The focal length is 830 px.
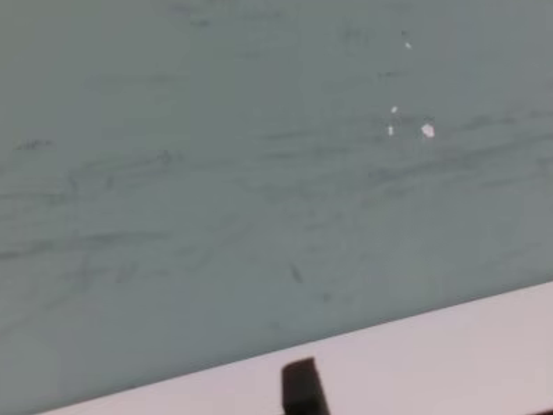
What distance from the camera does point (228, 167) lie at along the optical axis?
524 millimetres

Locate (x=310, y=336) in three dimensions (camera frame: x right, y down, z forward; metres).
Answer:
(0.023, 0.086, 0.557)

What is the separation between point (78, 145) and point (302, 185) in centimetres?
14.2

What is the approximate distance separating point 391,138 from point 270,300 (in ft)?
0.44

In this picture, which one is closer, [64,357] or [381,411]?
[381,411]

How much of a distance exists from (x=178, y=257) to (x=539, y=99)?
26.6 centimetres

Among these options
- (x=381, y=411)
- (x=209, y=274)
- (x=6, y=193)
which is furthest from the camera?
(x=209, y=274)

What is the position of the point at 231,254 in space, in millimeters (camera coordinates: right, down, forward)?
(-29, 30, 534)

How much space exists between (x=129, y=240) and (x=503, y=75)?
0.27 meters

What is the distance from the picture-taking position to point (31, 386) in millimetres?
520

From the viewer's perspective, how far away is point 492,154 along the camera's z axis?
566 mm

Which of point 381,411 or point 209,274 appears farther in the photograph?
point 209,274

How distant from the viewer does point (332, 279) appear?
554 millimetres

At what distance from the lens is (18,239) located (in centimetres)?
50.2

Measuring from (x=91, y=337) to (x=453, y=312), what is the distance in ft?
0.78

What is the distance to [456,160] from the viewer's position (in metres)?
0.56

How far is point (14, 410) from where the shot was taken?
0.52 meters

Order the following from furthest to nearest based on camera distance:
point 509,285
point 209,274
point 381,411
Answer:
1. point 509,285
2. point 209,274
3. point 381,411

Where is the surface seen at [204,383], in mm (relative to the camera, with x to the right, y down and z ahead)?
(-44, 108, 517)

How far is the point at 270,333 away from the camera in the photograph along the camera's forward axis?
550 mm

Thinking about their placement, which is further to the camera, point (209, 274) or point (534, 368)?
point (209, 274)

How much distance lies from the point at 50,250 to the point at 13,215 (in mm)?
30

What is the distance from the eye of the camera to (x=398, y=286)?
56.6 cm
